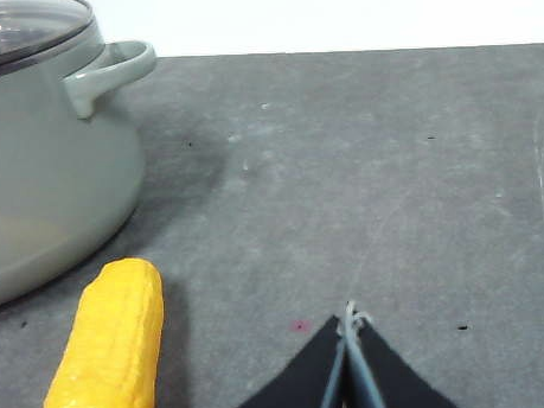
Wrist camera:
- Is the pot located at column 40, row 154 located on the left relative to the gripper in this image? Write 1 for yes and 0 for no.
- 1
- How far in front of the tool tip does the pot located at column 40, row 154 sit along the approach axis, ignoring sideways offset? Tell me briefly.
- The pot located at column 40, row 154: 175 mm.
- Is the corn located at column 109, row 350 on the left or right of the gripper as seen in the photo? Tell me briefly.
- Left, I think.
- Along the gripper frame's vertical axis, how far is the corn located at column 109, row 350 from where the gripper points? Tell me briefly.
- Shift 65 mm down.
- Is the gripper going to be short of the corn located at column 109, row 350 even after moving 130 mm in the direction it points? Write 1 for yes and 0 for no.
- 0
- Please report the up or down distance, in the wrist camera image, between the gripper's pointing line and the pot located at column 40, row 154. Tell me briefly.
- Jog 3 mm up.
